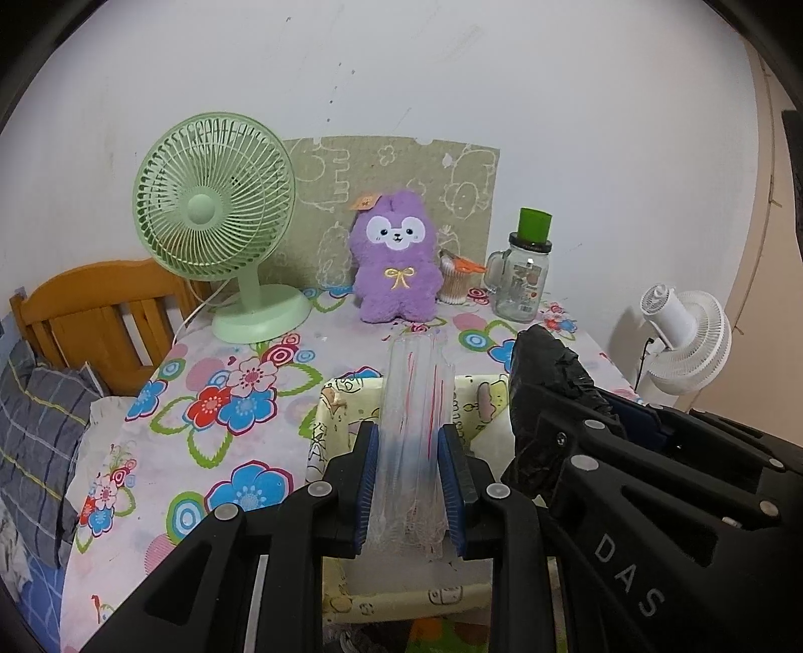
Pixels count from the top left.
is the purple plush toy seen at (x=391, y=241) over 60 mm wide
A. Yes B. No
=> A
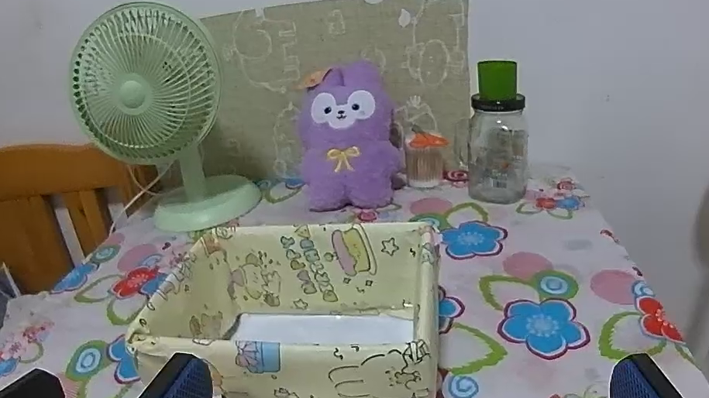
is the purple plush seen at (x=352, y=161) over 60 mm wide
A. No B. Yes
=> B
